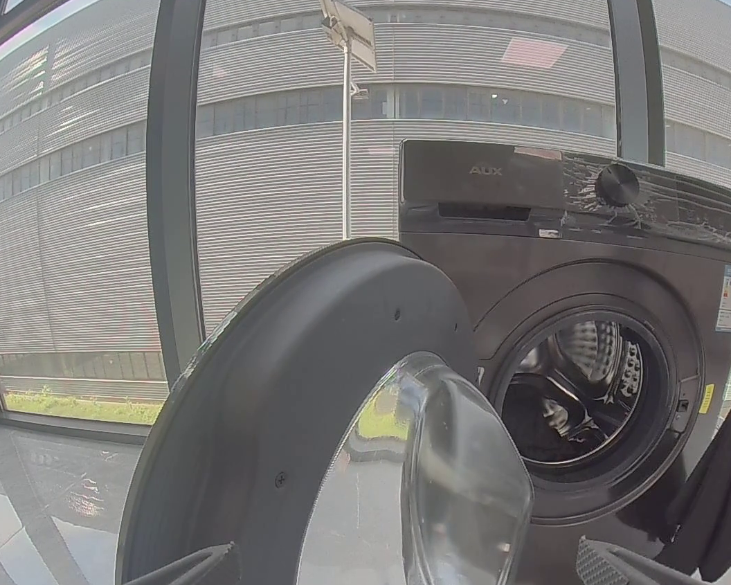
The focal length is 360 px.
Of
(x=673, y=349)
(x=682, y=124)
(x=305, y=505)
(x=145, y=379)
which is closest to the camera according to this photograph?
(x=305, y=505)

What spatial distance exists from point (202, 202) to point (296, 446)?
1.223 m

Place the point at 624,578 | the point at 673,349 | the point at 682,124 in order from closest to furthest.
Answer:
the point at 624,578
the point at 673,349
the point at 682,124

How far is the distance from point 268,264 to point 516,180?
2.945ft

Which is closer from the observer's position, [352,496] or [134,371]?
[352,496]

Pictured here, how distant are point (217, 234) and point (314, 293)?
1141 millimetres

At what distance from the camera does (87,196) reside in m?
1.148

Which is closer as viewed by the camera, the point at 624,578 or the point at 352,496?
the point at 624,578

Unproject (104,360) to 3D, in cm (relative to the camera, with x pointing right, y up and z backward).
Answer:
(-102.5, -22.0, -123.6)

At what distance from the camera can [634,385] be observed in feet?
1.752

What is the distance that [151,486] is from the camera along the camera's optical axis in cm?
11.8

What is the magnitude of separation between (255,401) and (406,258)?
155mm

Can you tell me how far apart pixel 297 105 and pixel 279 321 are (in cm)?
116.1

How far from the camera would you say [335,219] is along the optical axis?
1.144m

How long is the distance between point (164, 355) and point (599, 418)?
1.262 metres

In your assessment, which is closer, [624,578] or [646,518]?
[624,578]

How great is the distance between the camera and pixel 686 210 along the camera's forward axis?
415 mm

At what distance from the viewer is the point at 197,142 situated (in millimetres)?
1181

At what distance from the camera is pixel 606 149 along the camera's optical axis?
1.003 meters

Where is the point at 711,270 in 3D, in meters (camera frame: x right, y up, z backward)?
(0.533, 0.063, -0.420)

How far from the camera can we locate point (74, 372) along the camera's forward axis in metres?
1.269

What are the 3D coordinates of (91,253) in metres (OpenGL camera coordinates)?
(-1.001, 0.181, -1.176)

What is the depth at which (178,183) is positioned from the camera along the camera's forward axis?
3.673ft
